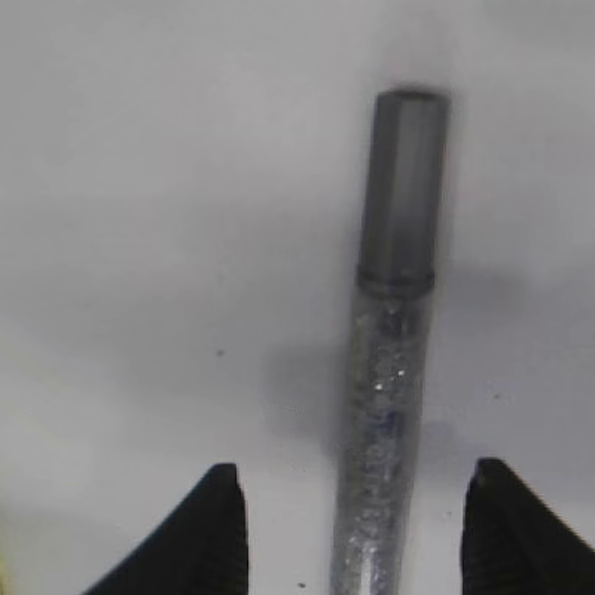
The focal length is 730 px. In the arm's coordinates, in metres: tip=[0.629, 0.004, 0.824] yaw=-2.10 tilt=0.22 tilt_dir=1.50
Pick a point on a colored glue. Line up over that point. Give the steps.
Colored glue: pixel (384, 448)
Where the gripper would land: (366, 424)
Offset right in the picture: about 0.003 m
Offset up in the picture: about -0.005 m
Picture right, in the arm's axes = (cos(yaw), sin(yaw)) = (cos(-2.10), sin(-2.10)) = (-0.505, -0.863)
Picture up, in the arm's axes = (-sin(yaw), cos(yaw)) = (0.863, -0.505)
Move = offset right * picture right + offset up * picture up = 0.003 * (-0.505, -0.863) + (-0.005) * (0.863, -0.505) = (-0.006, 0.000) m
New position = tip + move = (0.629, 0.004) + (-0.006, 0.000) = (0.623, 0.004) m
Length of the move = sqrt((-0.006)^2 + 0.000^2) = 0.006 m
Lined up to begin with (within 0.02 m)? 0.006 < 0.02, so yes
